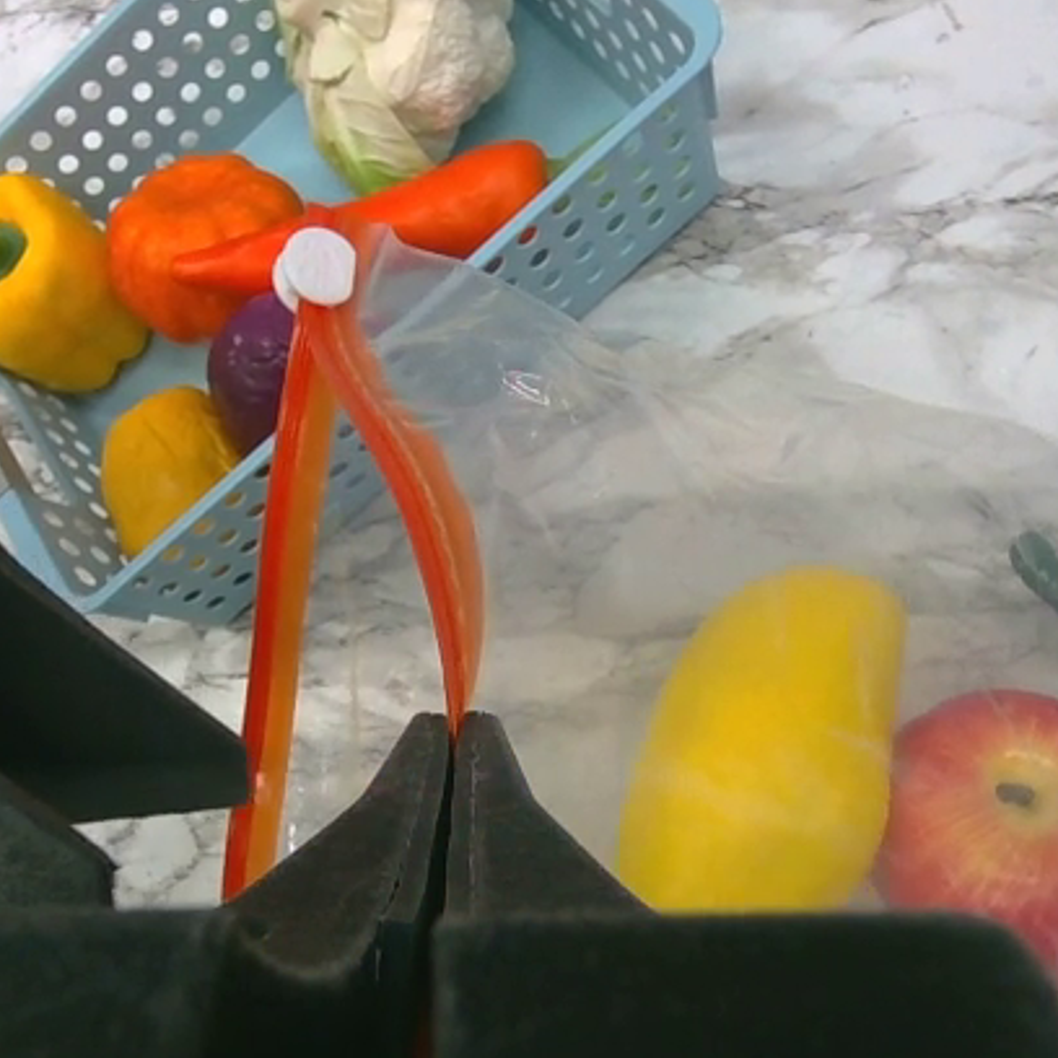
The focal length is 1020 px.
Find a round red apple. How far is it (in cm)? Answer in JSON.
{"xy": [1028, 831], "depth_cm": 24.4}
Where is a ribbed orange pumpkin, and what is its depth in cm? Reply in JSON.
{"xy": [198, 234], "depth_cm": 38.6}
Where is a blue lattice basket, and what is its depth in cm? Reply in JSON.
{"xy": [639, 169], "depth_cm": 34.4}
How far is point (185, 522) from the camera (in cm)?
33.9
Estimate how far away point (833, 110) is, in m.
0.385
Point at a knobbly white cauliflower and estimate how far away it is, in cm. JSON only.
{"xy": [392, 40], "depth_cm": 36.2}
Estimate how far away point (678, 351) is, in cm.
38.6
